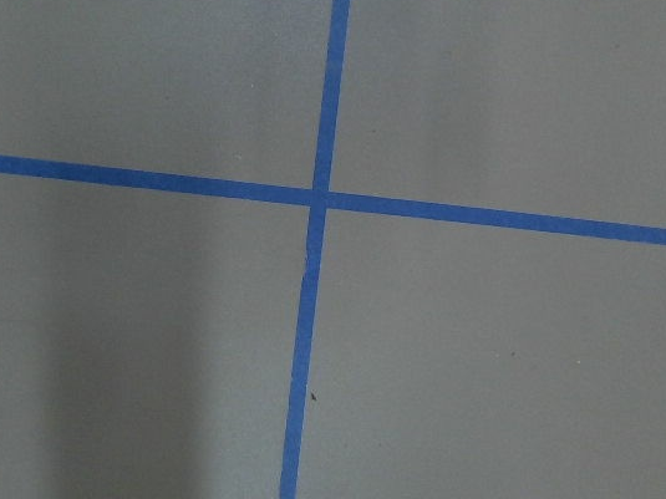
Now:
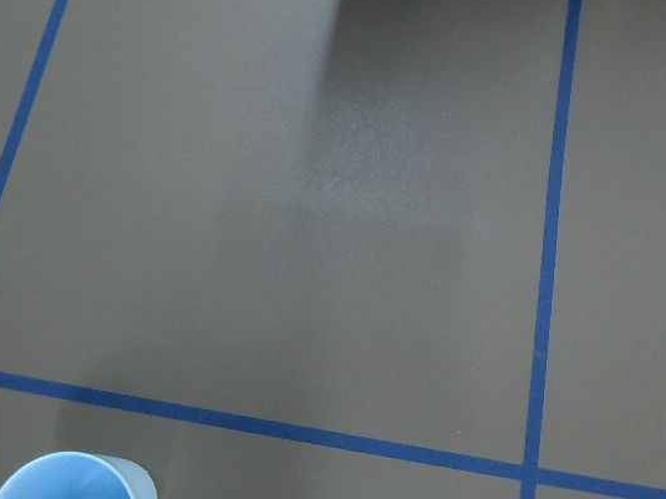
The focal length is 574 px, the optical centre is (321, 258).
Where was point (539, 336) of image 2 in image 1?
[335, 43]
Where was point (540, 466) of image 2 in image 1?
[331, 190]
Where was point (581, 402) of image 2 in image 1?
[382, 117]
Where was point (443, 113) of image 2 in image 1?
out of view
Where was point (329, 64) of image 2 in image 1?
out of view
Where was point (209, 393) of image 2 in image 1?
out of view
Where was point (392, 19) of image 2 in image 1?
out of view
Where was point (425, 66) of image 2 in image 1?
out of view
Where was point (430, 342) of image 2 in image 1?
[204, 57]
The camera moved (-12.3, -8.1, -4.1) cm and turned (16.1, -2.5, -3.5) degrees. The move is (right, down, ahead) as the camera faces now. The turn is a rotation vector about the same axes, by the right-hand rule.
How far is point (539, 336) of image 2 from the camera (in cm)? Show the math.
In image 1: (335, 43)
Lens distortion: small
With the camera's turn undone = (335, 43) rotated by (-16.1, 2.5, 3.5) degrees = (366, 215)
Disparity in x = 366 - 539 = -173 px
Pixels from centre = 366 - 321 = 45 px
Depth = (focal length * move right - pixels from centre * move ahead) / disparity = (574 * (-12.3) - 45 * (-4.1)) / (-173) = (-7060.2 - (-184.5)) / (-173) = -6875.7 / (-173) = 39.7 cm
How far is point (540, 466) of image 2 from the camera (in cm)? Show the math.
In image 1: (331, 190)
Lens distortion: small
With the camera's turn undone = (331, 190) rotated by (-16.1, 2.5, 3.5) degrees = (356, 354)
Disparity in x = 356 - 540 = -184 px
Pixels from centre = 356 - 321 = 35 px
Depth = (focal length * move right - pixels from centre * move ahead) / disparity = (574 * (-12.3) - 35 * (-4.1)) / (-184) = (-7060.2 - (-143.5)) / (-184) = -6916.7 / (-184) = 37.6 cm
